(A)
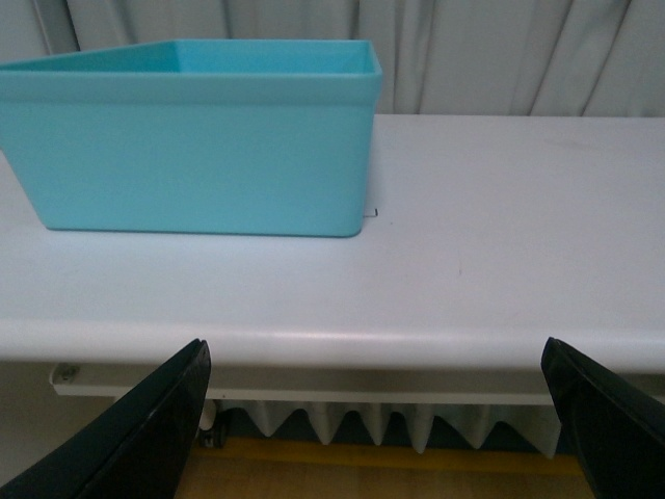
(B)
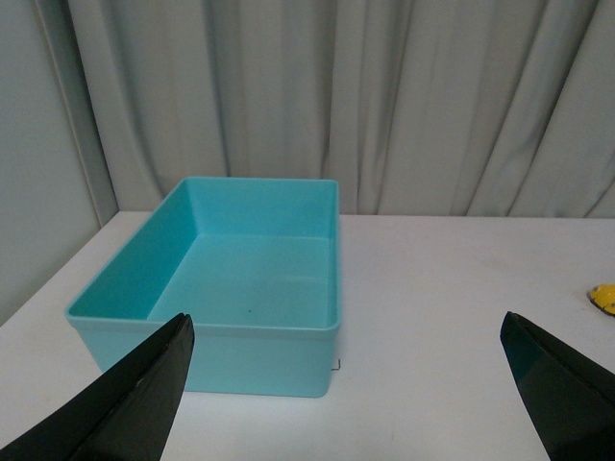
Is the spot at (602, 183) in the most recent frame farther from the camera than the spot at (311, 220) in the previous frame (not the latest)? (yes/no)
yes
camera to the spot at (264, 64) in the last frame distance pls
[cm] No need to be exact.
54 cm
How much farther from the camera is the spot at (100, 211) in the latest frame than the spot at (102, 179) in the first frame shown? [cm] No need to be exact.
35 cm
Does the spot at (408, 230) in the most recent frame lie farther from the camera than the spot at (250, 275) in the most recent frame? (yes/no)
yes
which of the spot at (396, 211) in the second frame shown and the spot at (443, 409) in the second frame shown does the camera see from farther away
the spot at (396, 211) in the second frame shown
